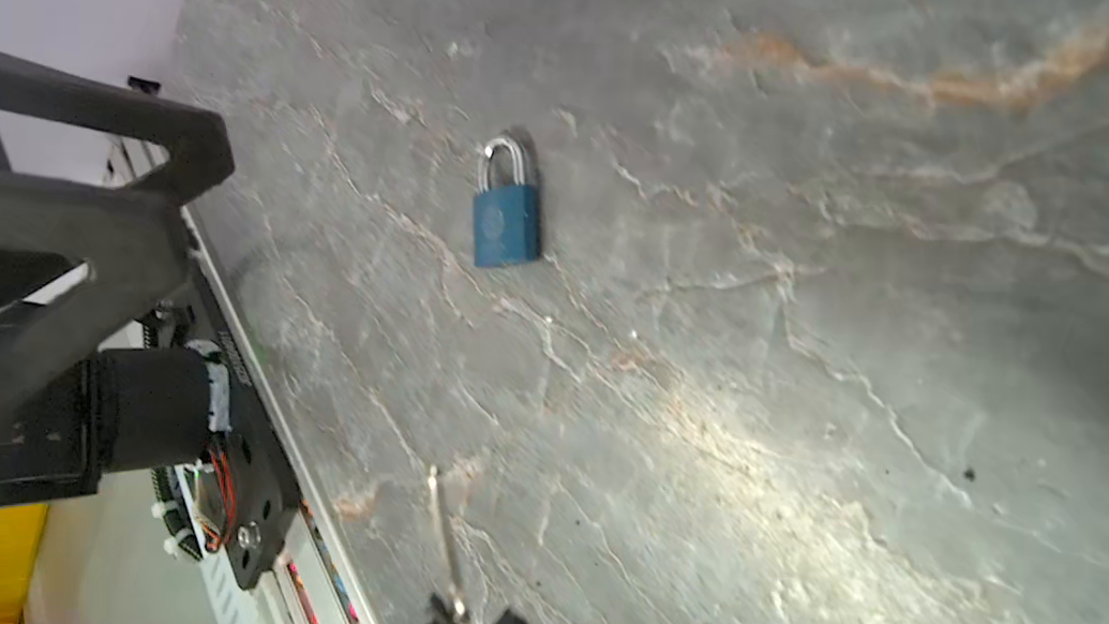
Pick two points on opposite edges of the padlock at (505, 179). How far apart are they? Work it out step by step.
Actual size ~ 4.6 cm
Endpoints: (504, 134), (507, 264)
Size in pixels = sqrt((507 - 504)**2 + (264 - 134)**2) = 130 px
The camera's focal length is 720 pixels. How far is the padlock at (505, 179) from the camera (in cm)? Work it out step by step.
Depth = focal length * actual size / size in pixels = 720 * 4.6 / 130 = 25.5 cm
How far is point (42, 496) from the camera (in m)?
0.318
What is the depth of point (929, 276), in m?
0.155
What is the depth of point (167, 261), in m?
0.127
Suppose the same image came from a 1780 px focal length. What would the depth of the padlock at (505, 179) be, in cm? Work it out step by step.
Depth = focal length * actual size / size in pixels = 1780 * 4.6 / 130 = 63.0 cm
